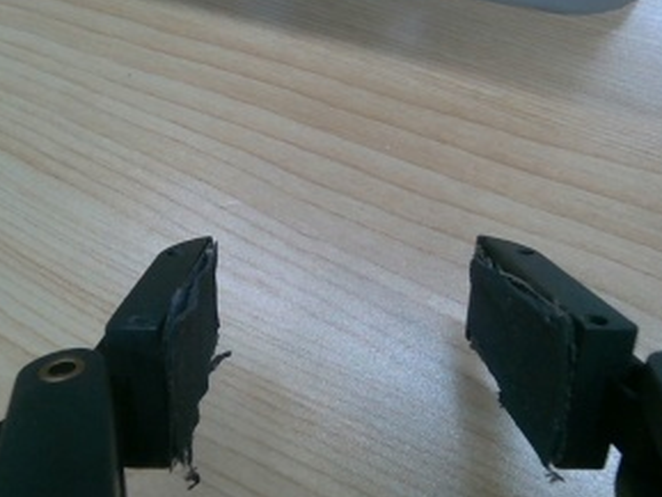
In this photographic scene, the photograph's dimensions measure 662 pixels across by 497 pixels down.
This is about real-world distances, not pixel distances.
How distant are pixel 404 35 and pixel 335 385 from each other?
123mm

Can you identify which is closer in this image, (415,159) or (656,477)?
(656,477)

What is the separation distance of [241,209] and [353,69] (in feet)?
0.211

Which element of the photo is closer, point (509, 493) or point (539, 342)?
point (539, 342)

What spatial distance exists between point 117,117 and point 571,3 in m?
0.159

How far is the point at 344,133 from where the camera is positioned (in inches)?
6.18

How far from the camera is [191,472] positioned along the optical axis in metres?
0.113

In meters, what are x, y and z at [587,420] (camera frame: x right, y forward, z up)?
(0.036, 0.072, -0.024)

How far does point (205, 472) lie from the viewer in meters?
0.113

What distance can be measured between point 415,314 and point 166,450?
74mm

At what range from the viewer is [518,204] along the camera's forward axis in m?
0.138

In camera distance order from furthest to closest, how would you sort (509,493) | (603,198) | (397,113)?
(397,113)
(603,198)
(509,493)

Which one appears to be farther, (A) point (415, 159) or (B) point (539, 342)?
(A) point (415, 159)

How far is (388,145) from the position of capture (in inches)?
6.01

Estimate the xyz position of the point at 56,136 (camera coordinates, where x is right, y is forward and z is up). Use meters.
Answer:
(-0.098, 0.171, 0.040)

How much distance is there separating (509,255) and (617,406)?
1.14 inches

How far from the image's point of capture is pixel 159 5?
0.658 feet

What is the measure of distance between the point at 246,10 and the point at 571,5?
116 millimetres

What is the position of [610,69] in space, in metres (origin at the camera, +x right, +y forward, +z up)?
(0.086, 0.157, 0.055)

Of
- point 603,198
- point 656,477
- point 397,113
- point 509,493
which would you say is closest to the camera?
point 656,477

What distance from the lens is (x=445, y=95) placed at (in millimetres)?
160

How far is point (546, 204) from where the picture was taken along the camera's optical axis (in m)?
0.137

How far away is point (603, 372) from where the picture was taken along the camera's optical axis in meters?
0.070
